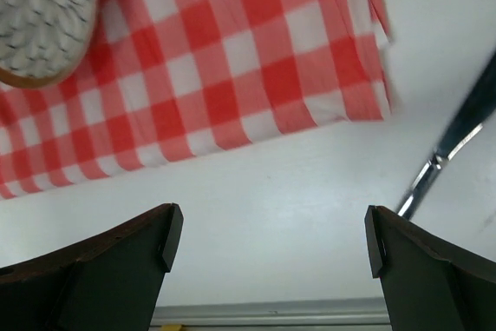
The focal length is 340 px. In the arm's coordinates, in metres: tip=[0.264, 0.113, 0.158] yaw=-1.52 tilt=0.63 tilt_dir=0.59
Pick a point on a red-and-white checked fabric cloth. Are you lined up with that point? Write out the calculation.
Red-and-white checked fabric cloth: pixel (211, 56)
Going straight down, the gripper lands at: (341, 138)
Gap right in the picture ≈ -0.108 m
Gap up in the picture ≈ 0.063 m
Picture right, in the arm's axes = (cos(yaw), sin(yaw)) = (cos(-1.52), sin(-1.52)) = (0.051, -0.999)
Picture up, in the arm's axes = (-sin(yaw), cos(yaw)) = (0.999, 0.051)
Move = gap right × picture right + gap up × picture up = -0.108 × (0.051, -0.999) + 0.063 × (0.999, 0.051) = (0.057, 0.111) m
New position = tip + move = (0.264, 0.113) + (0.057, 0.111) = (0.321, 0.224) m
Length of the move = √(0.057² + 0.111²) = 0.125 m
Lined up (within 0.02 m)? 0.125 ≥ 0.02, so no
